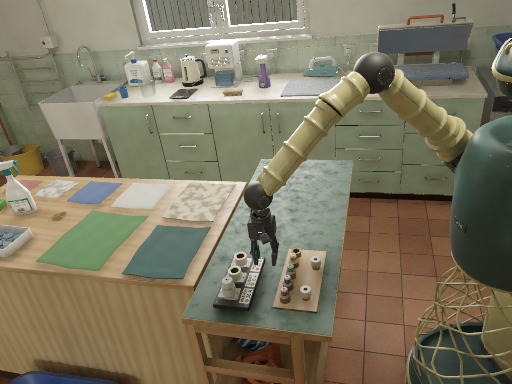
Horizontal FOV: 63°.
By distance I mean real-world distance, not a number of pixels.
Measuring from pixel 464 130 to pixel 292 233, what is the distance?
707 millimetres

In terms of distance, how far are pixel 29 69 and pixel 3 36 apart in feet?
1.231

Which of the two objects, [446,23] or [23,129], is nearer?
[446,23]

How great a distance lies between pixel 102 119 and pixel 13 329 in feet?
6.755

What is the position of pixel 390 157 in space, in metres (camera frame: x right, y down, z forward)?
(0.966, -0.248, 3.027)

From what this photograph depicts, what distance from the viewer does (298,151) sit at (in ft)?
3.874

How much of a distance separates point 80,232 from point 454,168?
149.6 cm

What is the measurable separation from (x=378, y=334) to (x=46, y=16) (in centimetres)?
377.8

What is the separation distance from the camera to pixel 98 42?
12.467 ft

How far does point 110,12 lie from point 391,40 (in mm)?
2355

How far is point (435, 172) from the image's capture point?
3004mm

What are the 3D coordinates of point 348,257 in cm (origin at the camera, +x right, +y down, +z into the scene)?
(60.7, 43.0, 276.7)

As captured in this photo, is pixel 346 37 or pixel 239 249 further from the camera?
pixel 346 37

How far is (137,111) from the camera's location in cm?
334.6

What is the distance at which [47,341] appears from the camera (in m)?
1.922

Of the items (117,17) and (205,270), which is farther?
(117,17)

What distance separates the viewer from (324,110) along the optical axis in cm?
116.3

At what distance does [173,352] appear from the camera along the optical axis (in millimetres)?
1721

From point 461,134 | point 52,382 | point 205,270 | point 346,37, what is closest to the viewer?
point 461,134

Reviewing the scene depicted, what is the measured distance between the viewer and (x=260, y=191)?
119.9cm

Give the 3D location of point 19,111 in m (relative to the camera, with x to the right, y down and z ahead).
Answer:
(-2.488, -0.847, 4.437)

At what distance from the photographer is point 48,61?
4026 mm

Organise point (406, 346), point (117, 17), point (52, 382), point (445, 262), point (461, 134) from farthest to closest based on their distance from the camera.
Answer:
point (117, 17) → point (445, 262) → point (406, 346) → point (52, 382) → point (461, 134)
